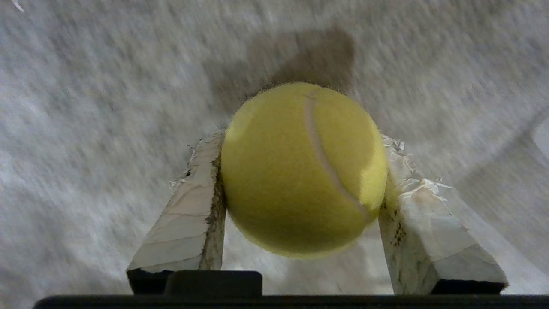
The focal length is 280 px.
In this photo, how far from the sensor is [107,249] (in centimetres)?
22.8

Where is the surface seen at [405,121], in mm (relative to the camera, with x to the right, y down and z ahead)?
(64, -17, 135)

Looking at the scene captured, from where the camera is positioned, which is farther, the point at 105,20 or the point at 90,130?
the point at 90,130

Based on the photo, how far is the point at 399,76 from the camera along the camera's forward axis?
0.404ft

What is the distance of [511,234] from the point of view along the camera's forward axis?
17.3 cm

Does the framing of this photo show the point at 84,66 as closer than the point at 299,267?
Yes

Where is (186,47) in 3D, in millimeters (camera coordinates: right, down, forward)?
(-41, -49, 125)

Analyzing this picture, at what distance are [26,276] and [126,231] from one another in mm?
156

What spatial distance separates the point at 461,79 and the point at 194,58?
0.121m

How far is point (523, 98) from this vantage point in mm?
123

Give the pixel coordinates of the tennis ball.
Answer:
(302, 169)

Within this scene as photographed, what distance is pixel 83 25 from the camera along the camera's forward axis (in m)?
0.124

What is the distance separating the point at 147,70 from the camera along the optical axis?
13.3 cm

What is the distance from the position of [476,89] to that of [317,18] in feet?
0.257

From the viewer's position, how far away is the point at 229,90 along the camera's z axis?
0.135 metres

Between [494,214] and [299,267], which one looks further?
[299,267]

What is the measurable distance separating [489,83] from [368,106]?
0.052 meters

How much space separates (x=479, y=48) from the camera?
4.47 inches
